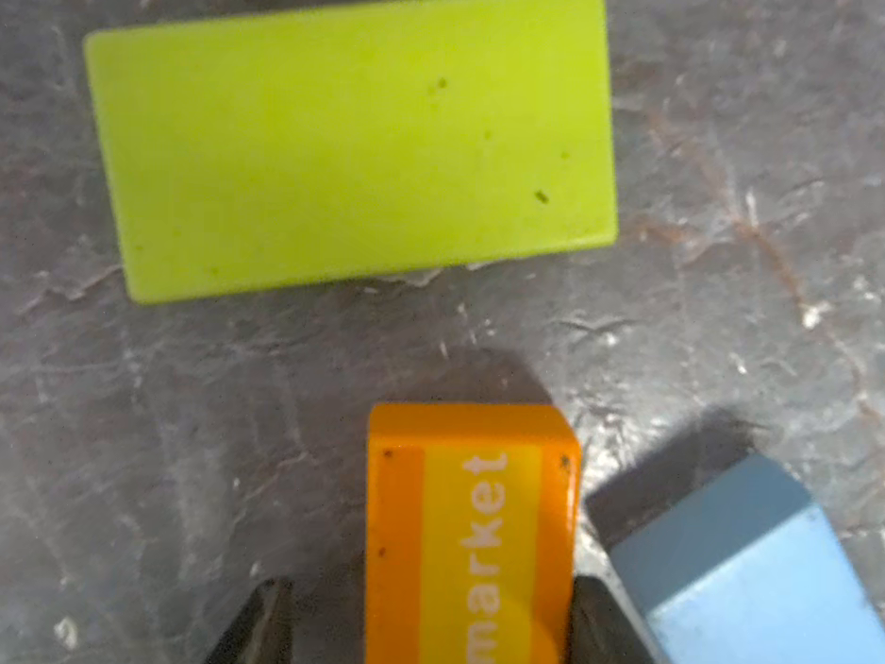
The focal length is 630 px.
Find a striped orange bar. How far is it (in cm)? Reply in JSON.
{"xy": [475, 468], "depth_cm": 8.1}
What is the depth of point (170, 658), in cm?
10.0
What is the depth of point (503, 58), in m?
0.074
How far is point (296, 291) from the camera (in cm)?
9.1
